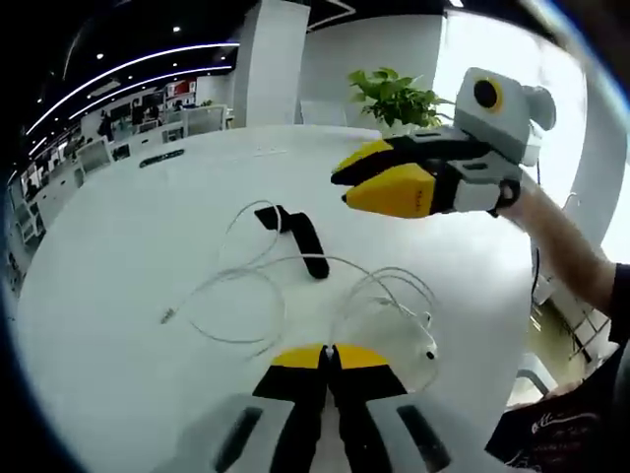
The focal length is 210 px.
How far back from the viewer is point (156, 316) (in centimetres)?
11.6

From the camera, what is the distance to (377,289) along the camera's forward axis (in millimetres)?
172

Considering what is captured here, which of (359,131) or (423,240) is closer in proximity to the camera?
(423,240)

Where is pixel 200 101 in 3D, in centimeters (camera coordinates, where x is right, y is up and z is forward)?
(-294.9, 352.2, 332.2)

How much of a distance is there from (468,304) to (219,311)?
0.224 meters

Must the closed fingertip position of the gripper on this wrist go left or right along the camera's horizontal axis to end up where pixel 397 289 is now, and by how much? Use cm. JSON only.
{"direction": "right", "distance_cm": 6.7}

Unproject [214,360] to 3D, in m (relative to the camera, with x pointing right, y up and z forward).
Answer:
(-0.071, -0.071, 0.106)

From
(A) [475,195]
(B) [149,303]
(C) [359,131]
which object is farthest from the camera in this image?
(C) [359,131]

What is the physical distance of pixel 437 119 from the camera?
0.636m

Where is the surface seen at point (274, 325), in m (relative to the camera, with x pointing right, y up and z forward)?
(-0.035, -0.053, 0.135)

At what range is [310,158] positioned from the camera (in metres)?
0.439

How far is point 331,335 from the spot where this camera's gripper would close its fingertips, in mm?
15

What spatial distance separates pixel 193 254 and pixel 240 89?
9.358 feet

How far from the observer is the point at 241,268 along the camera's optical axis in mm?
170

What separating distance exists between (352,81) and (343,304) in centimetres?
88.1

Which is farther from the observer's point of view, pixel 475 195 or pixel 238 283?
pixel 238 283

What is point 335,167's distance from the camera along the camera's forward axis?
408 millimetres

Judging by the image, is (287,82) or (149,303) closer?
(149,303)

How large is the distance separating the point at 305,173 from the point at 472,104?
0.294 meters

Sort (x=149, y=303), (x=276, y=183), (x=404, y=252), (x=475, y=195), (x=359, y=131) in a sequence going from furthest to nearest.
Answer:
1. (x=359, y=131)
2. (x=276, y=183)
3. (x=404, y=252)
4. (x=149, y=303)
5. (x=475, y=195)

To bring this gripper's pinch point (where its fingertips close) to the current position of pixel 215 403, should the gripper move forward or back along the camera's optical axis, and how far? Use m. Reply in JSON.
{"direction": "back", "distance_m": 0.040}

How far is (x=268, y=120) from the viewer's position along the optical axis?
7.352ft

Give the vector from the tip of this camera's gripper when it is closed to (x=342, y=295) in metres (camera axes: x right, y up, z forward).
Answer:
(0.017, 0.014, 0.039)

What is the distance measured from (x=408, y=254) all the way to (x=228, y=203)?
0.754ft

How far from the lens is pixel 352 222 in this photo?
249mm

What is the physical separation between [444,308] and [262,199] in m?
0.250

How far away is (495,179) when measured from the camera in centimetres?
9.2
